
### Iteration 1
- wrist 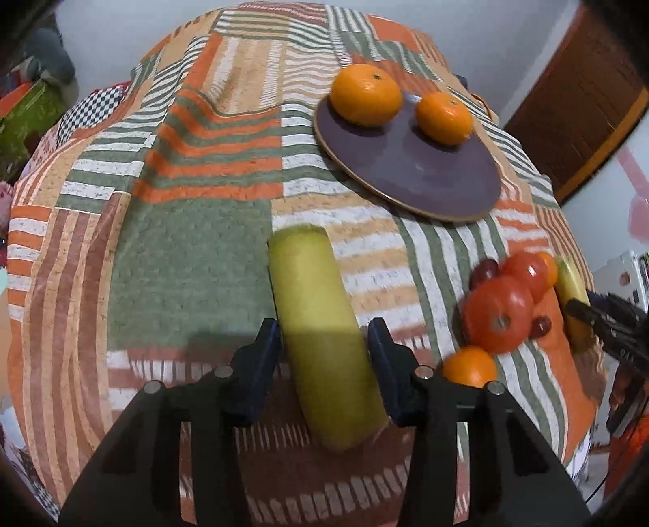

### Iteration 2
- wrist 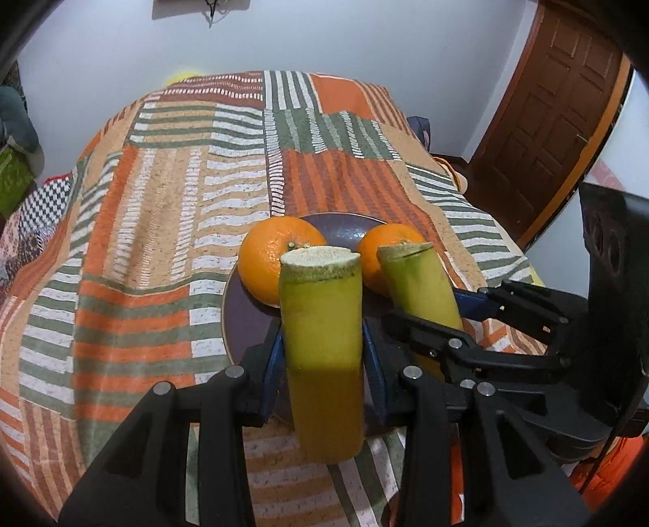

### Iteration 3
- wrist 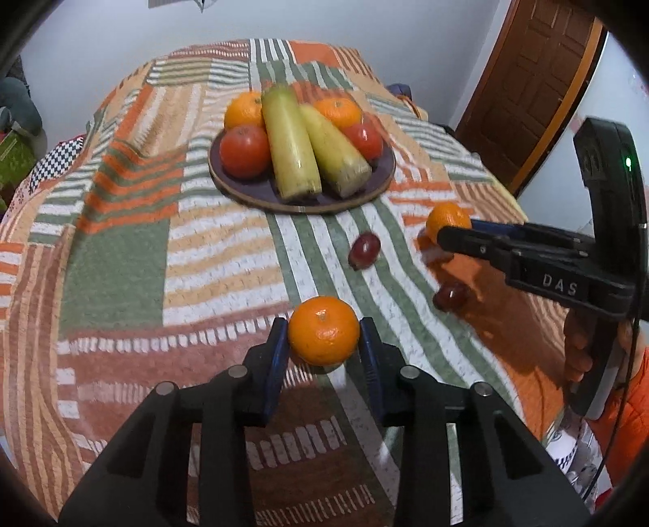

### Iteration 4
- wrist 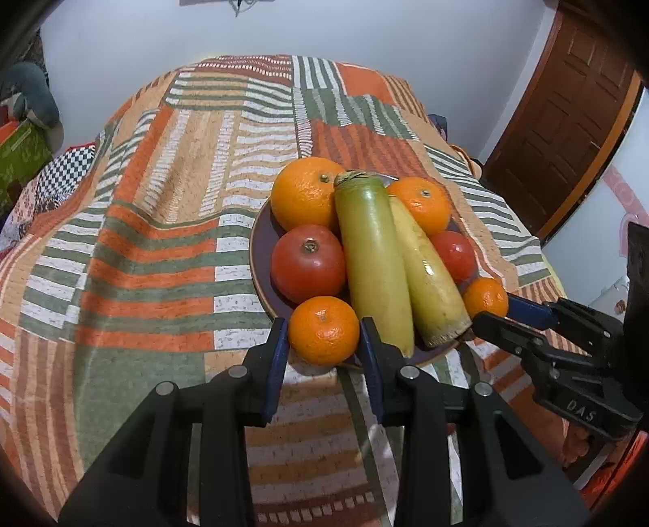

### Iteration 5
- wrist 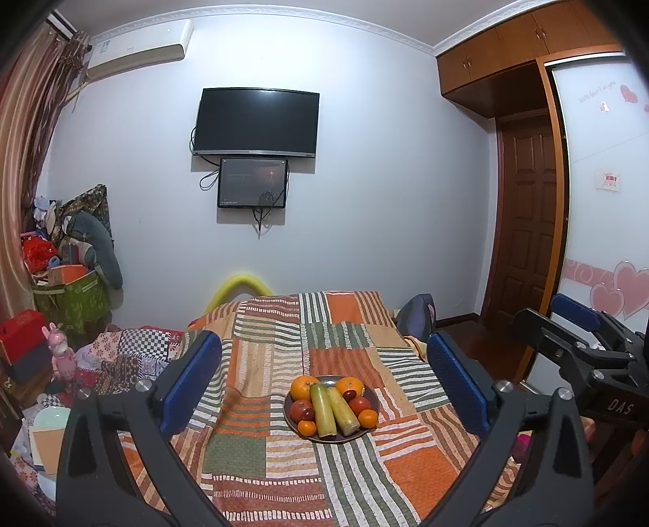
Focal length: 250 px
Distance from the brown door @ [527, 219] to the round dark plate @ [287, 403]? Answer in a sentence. The Euclidean distance from the round dark plate @ [287, 403] to the brown door @ [527, 219] measures 215.1 cm.
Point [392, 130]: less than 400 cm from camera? yes
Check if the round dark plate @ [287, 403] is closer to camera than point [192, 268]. yes
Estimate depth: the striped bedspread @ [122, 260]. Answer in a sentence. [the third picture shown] From where the picture was taken, the striped bedspread @ [122, 260] is about 14.6 cm away.
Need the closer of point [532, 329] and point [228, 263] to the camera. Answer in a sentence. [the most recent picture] Depth-wise, of point [532, 329] and point [228, 263], the nearer is point [532, 329].
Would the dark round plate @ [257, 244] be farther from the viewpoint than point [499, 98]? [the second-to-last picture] no
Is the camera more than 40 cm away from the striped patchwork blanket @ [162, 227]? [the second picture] no
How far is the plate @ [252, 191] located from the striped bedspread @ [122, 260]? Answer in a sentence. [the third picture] The segment joining the plate @ [252, 191] and the striped bedspread @ [122, 260] has a length of 12.1 cm.
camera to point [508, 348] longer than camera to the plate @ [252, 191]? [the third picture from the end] no
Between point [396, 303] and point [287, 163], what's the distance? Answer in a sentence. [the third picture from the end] The distance separating point [396, 303] and point [287, 163] is roughly 12.8 cm.
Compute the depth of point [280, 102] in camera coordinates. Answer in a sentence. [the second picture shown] Point [280, 102] lies at roughly 36.3 cm from the camera.
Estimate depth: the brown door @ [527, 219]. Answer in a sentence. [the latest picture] The brown door @ [527, 219] is at a depth of 153.5 cm.
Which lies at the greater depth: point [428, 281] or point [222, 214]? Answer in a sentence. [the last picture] Comparing point [222, 214] and point [428, 281], the more distant object is point [428, 281].
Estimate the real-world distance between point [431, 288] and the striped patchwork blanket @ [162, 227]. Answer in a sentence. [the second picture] The vector from point [431, 288] to the striped patchwork blanket @ [162, 227] has a length of 24.2 cm.
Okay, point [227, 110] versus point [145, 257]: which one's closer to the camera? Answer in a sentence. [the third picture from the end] Out of point [227, 110] and point [145, 257], closest to the camera is point [145, 257].
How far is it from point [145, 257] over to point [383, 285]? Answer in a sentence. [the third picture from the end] The segment joining point [145, 257] and point [383, 285] has a length of 17.8 cm.
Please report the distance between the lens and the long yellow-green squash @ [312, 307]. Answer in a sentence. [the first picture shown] Seen from the camera, the long yellow-green squash @ [312, 307] lies at a depth of 11.4 cm.
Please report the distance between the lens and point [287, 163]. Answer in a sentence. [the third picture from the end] The camera is separated from point [287, 163] by 17.6 cm.
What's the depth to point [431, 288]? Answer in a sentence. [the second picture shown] The z-distance from the camera to point [431, 288] is 12.7 cm.
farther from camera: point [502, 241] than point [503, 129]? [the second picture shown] no
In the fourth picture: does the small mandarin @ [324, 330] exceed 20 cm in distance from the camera no
